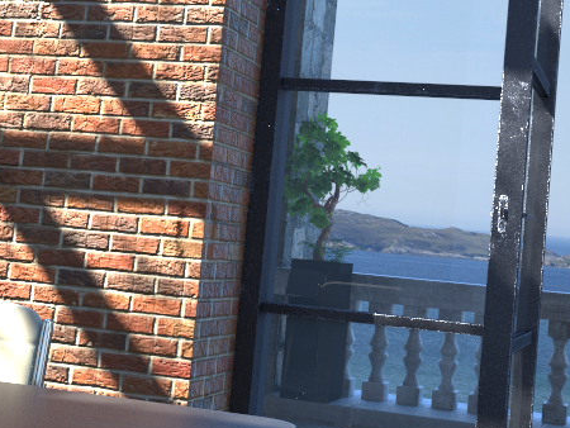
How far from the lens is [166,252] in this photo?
378cm

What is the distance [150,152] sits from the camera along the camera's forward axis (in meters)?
3.82

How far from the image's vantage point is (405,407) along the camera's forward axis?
3982 mm

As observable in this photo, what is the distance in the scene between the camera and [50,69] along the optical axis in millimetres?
3957

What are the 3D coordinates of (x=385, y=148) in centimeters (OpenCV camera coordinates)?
(37, -24, 406)

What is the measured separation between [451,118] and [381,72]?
31cm

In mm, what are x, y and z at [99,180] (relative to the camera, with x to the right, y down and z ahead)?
(-636, -116, 3874)

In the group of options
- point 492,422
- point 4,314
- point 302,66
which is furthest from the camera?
point 302,66

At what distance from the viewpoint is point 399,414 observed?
157 inches

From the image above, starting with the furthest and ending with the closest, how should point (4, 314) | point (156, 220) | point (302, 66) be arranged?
point (302, 66), point (156, 220), point (4, 314)

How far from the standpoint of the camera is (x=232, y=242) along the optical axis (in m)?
4.00

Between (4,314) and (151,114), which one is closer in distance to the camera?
(4,314)

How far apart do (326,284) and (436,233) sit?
0.45 metres

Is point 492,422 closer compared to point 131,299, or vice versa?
point 492,422

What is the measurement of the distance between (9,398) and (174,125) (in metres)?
2.07

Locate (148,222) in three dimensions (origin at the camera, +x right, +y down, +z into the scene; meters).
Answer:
(-0.46, 0.03, 3.81)

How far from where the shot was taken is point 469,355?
393 centimetres

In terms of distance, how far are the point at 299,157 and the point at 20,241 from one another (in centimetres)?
104

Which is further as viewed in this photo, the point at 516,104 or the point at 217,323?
the point at 217,323

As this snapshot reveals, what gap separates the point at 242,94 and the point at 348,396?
3.77 ft

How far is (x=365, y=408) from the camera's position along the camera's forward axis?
4029 millimetres

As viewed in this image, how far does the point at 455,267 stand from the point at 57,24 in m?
1.64

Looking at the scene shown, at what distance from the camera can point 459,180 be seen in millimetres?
3966
